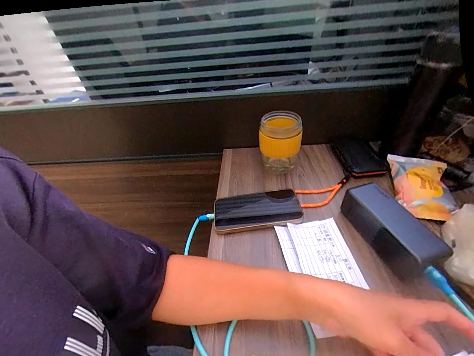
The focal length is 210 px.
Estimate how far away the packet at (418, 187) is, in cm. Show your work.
Endpoints: (388, 154), (446, 220)
Actual size ≈ 15.0 cm
Size in the image = √((446 - 388)² + (220 - 154)²) = 88 px
Depth = focal length · actual size / size in the image = 210 · 15.0 / 88 = 35.8 cm
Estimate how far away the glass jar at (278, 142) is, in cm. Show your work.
Endpoints: (280, 110), (280, 173)
Actual size ≈ 12.3 cm
Size in the image = 173 - 110 = 63 px
Depth = focal length · actual size / size in the image = 210 · 12.3 / 63 = 41.0 cm
